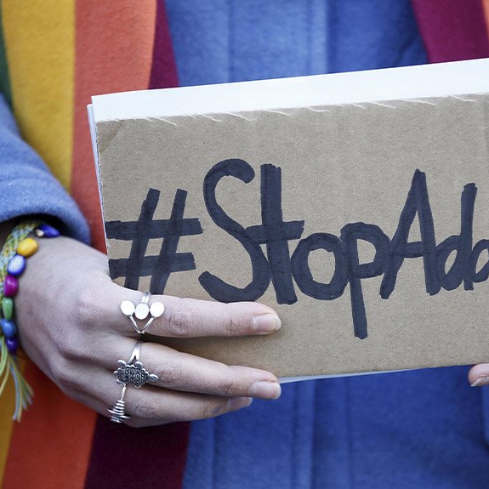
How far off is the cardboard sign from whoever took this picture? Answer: It's 51 centimetres away.
